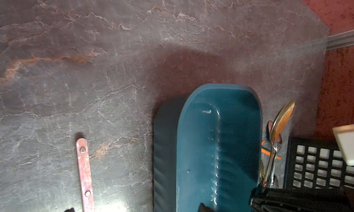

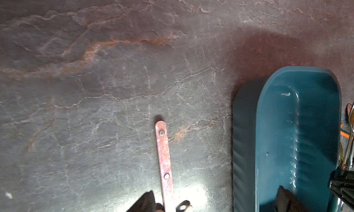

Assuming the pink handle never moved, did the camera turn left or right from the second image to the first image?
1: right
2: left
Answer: 1
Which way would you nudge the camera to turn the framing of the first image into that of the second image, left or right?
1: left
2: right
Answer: 1
